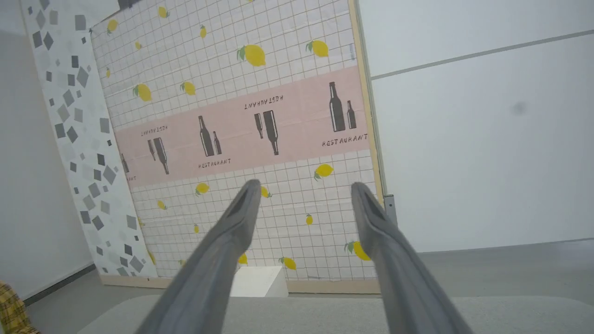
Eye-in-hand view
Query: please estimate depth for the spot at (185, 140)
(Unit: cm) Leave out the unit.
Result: 107
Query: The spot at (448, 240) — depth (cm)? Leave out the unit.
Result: 102
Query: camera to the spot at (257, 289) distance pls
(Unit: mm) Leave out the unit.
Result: 926
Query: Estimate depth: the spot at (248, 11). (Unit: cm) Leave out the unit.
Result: 89
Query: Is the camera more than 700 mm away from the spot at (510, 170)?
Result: yep
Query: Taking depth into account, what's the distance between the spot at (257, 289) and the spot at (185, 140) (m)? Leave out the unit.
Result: 0.74
